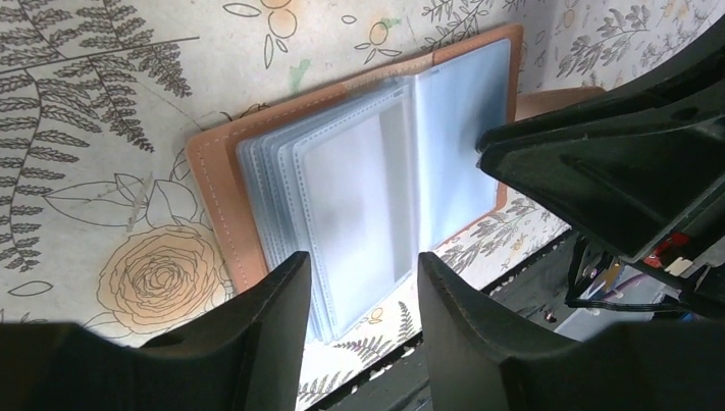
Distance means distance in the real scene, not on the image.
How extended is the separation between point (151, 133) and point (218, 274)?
0.190 ft

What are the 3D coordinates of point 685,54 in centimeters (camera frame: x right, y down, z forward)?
(14.3, -6.6, 18.7)

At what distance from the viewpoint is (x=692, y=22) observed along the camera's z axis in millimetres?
339

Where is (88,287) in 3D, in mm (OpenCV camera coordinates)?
(-82, 24, 132)

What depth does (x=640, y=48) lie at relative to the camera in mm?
300

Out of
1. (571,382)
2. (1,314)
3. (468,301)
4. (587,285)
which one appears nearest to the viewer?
(571,382)

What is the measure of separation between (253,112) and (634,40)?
10.89 inches

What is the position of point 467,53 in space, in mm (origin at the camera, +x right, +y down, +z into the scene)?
(45, -65, 185)

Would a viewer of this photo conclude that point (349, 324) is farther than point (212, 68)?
Yes

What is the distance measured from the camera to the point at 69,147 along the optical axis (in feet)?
0.375

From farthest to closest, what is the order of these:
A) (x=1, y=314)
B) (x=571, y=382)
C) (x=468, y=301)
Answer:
(x=1, y=314) > (x=468, y=301) > (x=571, y=382)

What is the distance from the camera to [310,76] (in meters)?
0.149

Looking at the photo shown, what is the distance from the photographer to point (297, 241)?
0.152m

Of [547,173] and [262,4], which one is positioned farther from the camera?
[547,173]

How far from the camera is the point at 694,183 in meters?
0.167

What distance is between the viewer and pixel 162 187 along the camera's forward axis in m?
0.134

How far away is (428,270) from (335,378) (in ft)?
0.452

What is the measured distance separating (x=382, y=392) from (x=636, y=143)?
0.644 ft

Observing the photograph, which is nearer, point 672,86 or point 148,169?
point 148,169

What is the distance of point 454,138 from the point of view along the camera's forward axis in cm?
19.6

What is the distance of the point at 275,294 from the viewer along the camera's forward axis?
101 millimetres

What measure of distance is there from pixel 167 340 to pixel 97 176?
0.227 feet

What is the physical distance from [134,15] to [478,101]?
0.140m
